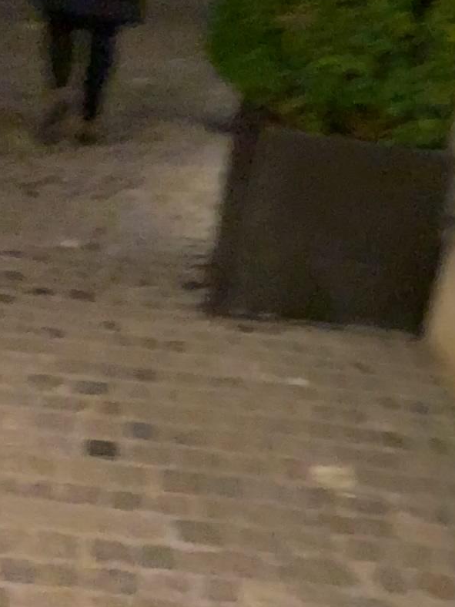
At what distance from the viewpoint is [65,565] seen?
7.35 feet

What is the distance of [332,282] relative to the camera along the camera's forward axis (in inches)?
144

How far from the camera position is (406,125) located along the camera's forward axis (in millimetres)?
3483

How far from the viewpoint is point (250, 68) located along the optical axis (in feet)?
11.7

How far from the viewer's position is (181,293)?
377cm

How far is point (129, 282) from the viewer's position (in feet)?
12.4

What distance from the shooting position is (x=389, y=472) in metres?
2.86

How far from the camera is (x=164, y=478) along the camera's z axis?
264cm

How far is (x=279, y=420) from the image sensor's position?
3030mm
